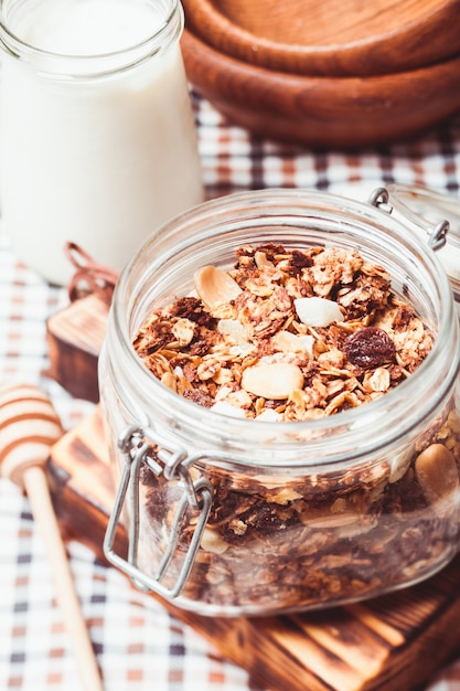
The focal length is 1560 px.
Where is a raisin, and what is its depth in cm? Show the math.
Position in the image: (368, 348)
Endpoints: (343, 350), (394, 344)
Apparent size = √((394 - 343)² + (350 - 344)²) = 51 px
Actual size ≈ 1.4 cm
Depth = focal length × actual size / apparent size = 1560 × 1.4 / 51 = 42.8 cm
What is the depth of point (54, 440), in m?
0.55
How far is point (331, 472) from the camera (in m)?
0.42
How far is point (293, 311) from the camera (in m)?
0.45
